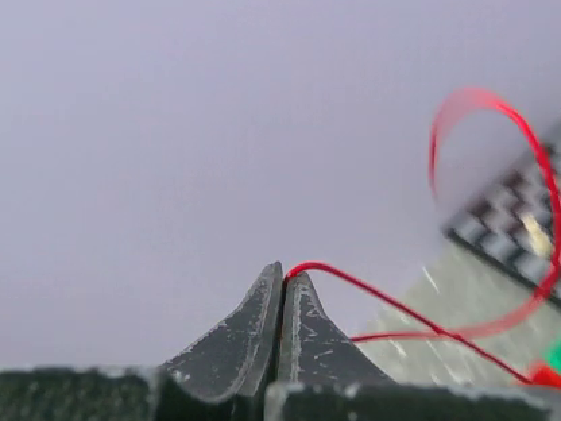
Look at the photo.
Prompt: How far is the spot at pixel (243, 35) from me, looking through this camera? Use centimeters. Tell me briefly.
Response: In this image, the depth of the spot at pixel (243, 35) is roughly 63 centimeters.

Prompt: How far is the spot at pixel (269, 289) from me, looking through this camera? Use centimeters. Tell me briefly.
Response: In this image, the depth of the spot at pixel (269, 289) is roughly 12 centimeters.

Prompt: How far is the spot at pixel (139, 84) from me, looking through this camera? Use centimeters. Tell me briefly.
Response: In this image, the depth of the spot at pixel (139, 84) is roughly 61 centimeters.

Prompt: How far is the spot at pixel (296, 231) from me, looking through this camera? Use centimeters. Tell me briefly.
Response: In this image, the depth of the spot at pixel (296, 231) is roughly 75 centimeters.

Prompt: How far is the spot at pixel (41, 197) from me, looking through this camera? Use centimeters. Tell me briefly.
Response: In this image, the depth of the spot at pixel (41, 197) is roughly 61 centimeters.

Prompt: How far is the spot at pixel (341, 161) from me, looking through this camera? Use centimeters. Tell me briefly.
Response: In this image, the depth of the spot at pixel (341, 161) is roughly 74 centimeters.

